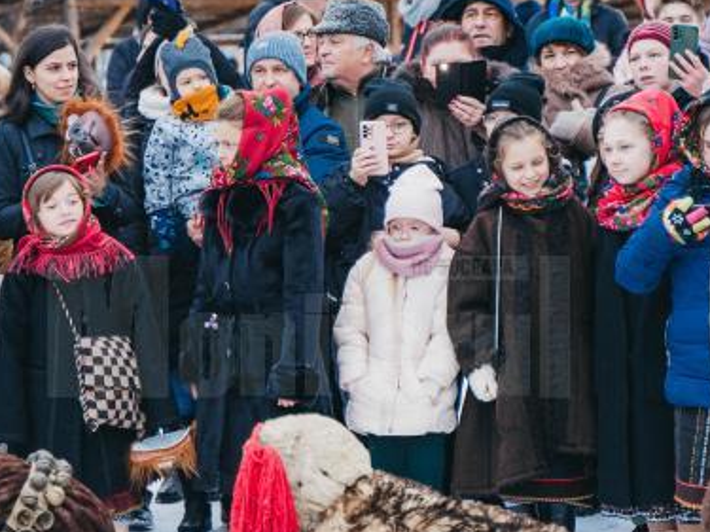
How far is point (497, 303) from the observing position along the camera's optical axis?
5.69 meters

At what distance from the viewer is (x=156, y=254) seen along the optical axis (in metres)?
6.50

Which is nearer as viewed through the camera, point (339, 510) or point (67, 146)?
point (339, 510)

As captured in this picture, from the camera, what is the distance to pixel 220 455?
5767mm

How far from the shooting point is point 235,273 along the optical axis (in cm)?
573

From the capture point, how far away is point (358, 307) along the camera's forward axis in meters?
5.89

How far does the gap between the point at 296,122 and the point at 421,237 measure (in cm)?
58

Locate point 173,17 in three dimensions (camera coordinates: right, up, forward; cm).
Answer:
(-79, 108, 742)

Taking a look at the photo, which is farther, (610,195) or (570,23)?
(570,23)

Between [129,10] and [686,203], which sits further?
[129,10]

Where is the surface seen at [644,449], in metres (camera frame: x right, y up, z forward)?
(0.95, -0.60, 5.58)

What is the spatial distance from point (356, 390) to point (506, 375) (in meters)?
0.54

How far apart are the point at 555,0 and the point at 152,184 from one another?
278 centimetres

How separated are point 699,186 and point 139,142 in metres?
2.57

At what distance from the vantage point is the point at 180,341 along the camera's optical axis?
6.25 m

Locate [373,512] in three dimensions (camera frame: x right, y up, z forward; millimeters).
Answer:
(45, -585, 4031)

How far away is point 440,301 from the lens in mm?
5845

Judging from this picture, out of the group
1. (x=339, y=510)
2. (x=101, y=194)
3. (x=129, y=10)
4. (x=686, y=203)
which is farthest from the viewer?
(x=129, y=10)

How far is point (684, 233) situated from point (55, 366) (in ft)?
6.84

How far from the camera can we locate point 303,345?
5585 mm

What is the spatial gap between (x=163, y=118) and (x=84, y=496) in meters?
2.70

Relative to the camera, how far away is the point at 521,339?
5.66 metres

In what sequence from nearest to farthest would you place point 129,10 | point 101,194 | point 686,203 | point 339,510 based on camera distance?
point 339,510 < point 686,203 < point 101,194 < point 129,10
